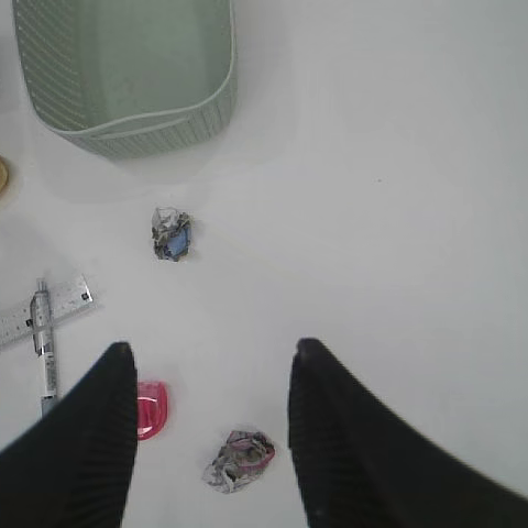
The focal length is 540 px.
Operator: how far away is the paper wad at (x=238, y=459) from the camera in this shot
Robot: Approximately 0.378 meters.
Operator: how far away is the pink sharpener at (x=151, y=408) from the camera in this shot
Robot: Approximately 0.402 meters.
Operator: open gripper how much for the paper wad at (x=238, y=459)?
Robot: I'd put it at 0.034 meters.
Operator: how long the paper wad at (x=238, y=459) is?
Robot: Maybe 0.050 meters.
